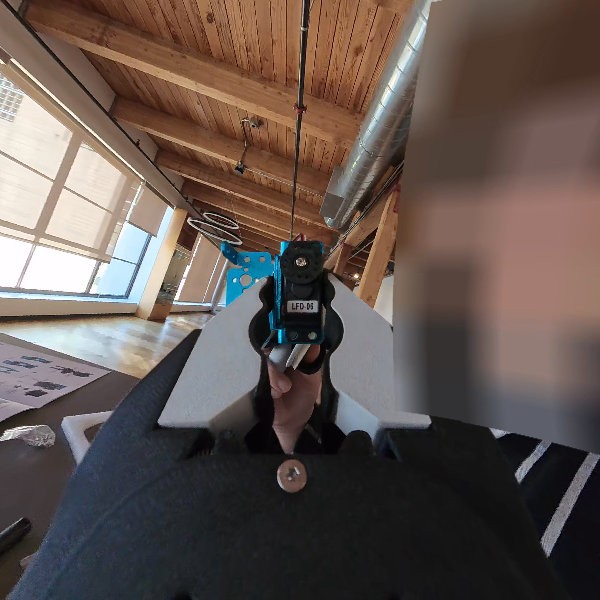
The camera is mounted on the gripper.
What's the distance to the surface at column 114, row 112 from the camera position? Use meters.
3.62 m
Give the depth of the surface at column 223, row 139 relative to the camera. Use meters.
3.71 m
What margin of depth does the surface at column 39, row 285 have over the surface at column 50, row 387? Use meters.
3.37 m
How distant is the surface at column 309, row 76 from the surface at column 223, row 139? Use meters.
1.85 m
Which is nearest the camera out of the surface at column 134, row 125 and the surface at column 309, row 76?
the surface at column 309, row 76
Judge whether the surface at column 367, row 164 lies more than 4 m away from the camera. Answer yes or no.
no
